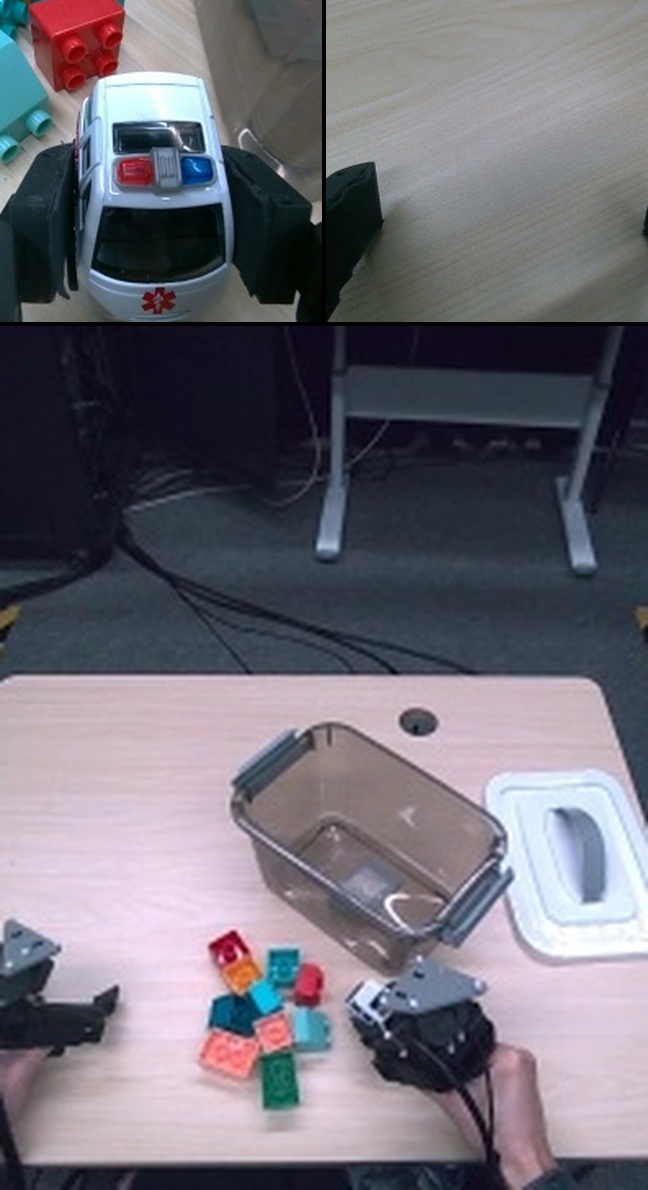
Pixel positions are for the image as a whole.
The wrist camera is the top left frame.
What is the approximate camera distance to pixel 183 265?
0.263 ft

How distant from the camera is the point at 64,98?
145 mm

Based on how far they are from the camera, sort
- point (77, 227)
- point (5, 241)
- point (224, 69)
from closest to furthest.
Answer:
point (5, 241)
point (77, 227)
point (224, 69)

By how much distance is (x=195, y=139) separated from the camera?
0.084m

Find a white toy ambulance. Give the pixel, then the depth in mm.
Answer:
[156, 190], 78 mm

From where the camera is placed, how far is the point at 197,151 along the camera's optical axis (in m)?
0.083

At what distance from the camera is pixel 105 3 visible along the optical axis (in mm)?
132

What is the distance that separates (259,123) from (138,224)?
66 mm

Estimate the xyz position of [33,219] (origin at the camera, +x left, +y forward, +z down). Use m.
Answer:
(0.024, 0.066, 0.011)

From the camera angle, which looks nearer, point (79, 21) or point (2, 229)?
point (2, 229)

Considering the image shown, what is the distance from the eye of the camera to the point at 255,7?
0.122m

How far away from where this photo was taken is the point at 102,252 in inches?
3.08

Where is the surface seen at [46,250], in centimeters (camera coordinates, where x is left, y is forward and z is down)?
(2.2, 6.8, 1.8)

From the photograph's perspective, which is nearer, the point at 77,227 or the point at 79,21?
the point at 77,227

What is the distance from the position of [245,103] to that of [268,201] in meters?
0.066

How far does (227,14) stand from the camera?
5.71 inches

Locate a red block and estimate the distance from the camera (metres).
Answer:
(80, 36), 0.128 metres

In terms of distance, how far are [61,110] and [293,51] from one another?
0.088 m

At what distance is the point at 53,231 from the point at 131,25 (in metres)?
0.132
